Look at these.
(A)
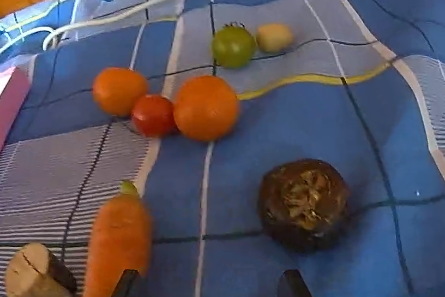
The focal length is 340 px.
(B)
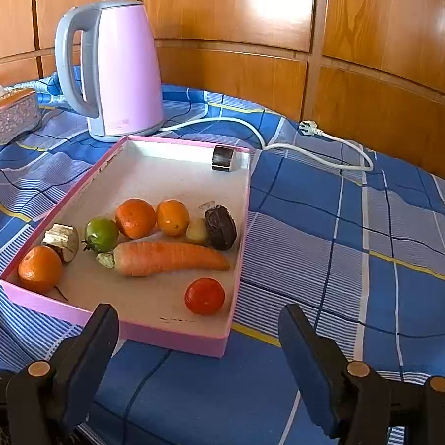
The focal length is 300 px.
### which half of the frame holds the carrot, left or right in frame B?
left

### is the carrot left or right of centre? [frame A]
left

